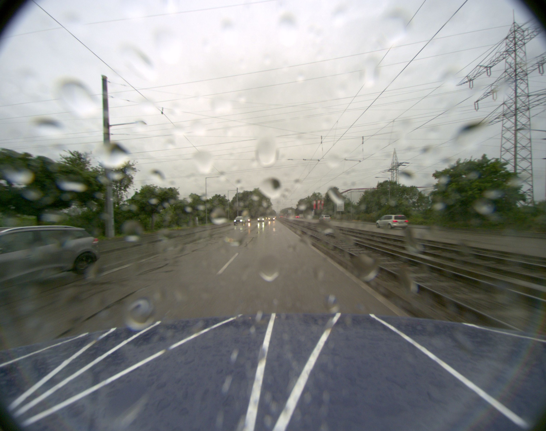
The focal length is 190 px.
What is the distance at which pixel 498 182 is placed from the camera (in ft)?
62.1

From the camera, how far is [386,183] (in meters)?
50.4

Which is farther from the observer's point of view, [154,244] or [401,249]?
[154,244]

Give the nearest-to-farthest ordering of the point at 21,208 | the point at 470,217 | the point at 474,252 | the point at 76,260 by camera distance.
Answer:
1. the point at 76,260
2. the point at 474,252
3. the point at 21,208
4. the point at 470,217

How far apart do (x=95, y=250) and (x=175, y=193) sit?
45.4 feet

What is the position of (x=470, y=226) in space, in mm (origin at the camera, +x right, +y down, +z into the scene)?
(21495, 952, 20984)

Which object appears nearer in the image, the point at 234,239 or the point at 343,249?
the point at 343,249

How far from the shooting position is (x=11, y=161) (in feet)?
26.2

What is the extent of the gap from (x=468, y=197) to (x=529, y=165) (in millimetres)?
23722

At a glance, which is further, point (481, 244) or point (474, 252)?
point (481, 244)

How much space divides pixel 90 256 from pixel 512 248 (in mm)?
17729

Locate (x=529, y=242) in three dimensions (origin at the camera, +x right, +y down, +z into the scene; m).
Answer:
(15.59, 1.54, 11.71)

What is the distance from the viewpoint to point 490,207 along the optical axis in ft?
65.1

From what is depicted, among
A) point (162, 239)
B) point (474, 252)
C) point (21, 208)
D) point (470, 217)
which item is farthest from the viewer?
point (470, 217)

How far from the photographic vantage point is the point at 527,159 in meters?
30.5

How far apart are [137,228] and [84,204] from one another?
9.92m

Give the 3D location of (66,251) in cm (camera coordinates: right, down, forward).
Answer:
(-564, 92, 521)

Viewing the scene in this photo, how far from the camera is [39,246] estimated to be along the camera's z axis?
4.72m

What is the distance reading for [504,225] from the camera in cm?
1801

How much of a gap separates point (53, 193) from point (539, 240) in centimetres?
2905

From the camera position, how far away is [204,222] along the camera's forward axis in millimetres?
36413

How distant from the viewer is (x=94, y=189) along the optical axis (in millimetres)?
10567

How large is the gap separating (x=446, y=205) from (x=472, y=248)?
1819cm
